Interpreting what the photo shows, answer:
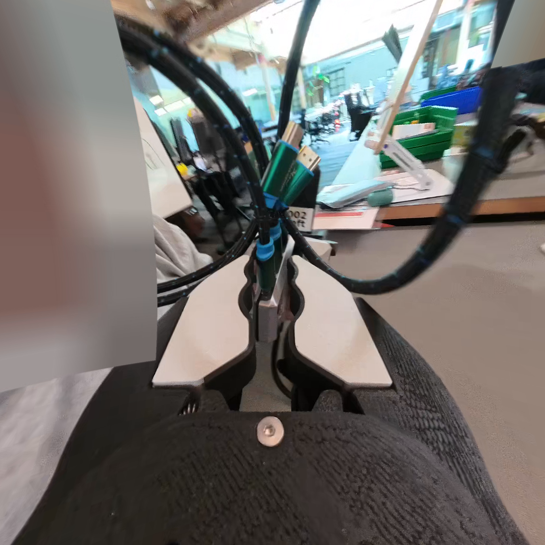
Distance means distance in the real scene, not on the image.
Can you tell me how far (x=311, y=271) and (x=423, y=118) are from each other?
1.126 metres

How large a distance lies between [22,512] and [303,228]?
0.324 metres

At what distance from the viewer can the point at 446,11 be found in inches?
162.95

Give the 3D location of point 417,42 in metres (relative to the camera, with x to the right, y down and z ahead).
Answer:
(0.241, -0.384, 0.382)

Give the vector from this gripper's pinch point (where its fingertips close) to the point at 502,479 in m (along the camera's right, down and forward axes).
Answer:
(0.188, 0.177, 0.042)

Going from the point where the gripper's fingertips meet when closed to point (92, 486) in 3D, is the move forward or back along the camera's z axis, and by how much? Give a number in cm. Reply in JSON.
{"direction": "back", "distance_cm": 10.2}

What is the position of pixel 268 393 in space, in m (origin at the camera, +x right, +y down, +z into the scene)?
(-0.006, 0.156, 0.294)

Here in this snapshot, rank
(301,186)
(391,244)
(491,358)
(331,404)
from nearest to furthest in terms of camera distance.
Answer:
(331,404)
(301,186)
(491,358)
(391,244)

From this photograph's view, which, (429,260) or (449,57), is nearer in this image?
(429,260)

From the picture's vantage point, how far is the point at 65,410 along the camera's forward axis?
0.589ft

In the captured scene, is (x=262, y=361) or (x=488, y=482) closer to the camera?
(x=488, y=482)

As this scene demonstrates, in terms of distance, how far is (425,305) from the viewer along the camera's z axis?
344 mm

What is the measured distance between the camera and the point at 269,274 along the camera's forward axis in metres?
0.135

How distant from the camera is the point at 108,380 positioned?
0.210 feet

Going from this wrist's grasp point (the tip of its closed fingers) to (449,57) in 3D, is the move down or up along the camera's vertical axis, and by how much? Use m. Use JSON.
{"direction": "up", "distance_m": 4.084}

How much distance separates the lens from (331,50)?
493.9 centimetres

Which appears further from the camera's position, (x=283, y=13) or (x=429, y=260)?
(x=283, y=13)

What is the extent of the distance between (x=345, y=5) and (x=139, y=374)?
7029mm

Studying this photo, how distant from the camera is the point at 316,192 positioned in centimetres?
26.6

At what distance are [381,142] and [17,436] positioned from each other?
61.3 cm

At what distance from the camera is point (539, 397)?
0.734 ft

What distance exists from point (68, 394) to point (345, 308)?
23.1 centimetres

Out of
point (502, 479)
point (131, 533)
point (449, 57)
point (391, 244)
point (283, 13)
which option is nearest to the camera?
point (131, 533)

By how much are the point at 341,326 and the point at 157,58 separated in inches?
4.14

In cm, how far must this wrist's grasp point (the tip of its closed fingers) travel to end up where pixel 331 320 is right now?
7.0

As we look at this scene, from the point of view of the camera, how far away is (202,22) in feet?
15.650

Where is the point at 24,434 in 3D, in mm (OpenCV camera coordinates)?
(-176, 115, 162)
